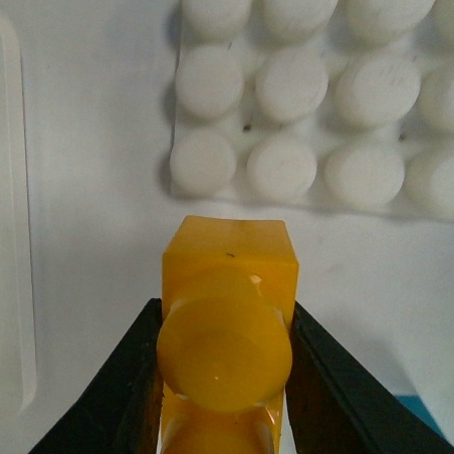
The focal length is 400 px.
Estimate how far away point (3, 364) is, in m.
0.229
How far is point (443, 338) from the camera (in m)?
0.184
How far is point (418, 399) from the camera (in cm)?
18.6
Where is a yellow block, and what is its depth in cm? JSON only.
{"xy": [230, 270], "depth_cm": 8.9}
